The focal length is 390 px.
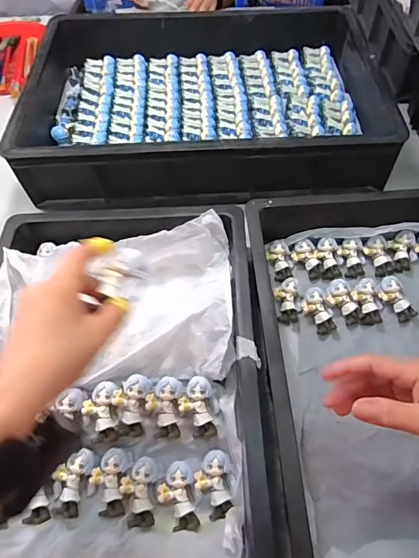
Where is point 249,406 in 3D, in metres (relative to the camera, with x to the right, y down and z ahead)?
(0.040, 0.125, 0.381)

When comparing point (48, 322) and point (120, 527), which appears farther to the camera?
point (120, 527)

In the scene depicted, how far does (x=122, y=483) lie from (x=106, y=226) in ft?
1.059

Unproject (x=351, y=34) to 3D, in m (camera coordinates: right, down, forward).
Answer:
(0.257, -0.444, 0.686)

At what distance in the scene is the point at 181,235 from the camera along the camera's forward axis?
18.60 inches

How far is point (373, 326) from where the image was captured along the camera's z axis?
0.498 meters

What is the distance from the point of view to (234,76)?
74.4 centimetres

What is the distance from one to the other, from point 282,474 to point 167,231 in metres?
0.283

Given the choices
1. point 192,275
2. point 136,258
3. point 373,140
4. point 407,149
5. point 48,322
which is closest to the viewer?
point 48,322

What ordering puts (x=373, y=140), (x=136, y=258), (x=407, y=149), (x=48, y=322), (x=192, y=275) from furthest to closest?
1. (x=407, y=149)
2. (x=373, y=140)
3. (x=192, y=275)
4. (x=136, y=258)
5. (x=48, y=322)

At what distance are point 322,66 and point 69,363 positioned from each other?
29.31 inches

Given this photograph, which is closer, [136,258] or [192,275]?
[136,258]

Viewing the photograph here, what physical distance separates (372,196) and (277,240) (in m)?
0.146

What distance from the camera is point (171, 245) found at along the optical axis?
47.0 centimetres

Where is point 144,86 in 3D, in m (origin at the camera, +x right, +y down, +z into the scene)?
(-0.122, -0.365, 0.739)

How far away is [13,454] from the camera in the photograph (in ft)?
0.825

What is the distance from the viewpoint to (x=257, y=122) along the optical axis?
672 mm

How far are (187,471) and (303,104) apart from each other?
616 mm

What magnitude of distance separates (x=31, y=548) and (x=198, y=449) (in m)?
0.175

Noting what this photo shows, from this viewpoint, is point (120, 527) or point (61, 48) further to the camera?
point (61, 48)

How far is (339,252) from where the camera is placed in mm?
548

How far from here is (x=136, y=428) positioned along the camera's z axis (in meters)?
0.425

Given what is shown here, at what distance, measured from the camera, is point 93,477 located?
411 millimetres
